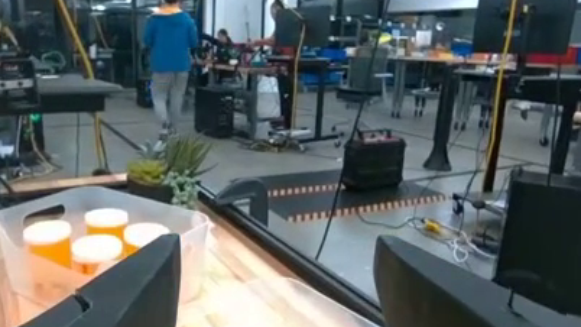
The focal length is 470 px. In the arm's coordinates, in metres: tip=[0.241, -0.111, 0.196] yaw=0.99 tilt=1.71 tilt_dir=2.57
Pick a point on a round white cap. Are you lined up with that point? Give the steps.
Round white cap: at (48, 232)
Going straight down, the gripper lands: below the picture
Gap right in the picture: about -0.201 m
Gap up in the picture: about 0.349 m
Picture right, in the arm's axes = (cos(yaw), sin(yaw)) = (cos(0.99), sin(0.99)) = (0.549, 0.836)
Picture up, in the arm's axes = (-sin(yaw), cos(yaw)) = (-0.836, 0.549)
Move = gap right * picture right + gap up * picture up = -0.201 * (0.549, 0.836) + 0.349 * (-0.836, 0.549) = (-0.402, 0.024) m
Goal = tip + move = (0.241, -0.111) + (-0.402, 0.024) = (-0.161, -0.087) m
Distance to move = sqrt((-0.402)^2 + 0.024^2) = 0.403 m
Lined up (within 0.02 m)? 0.403 >= 0.02, so no
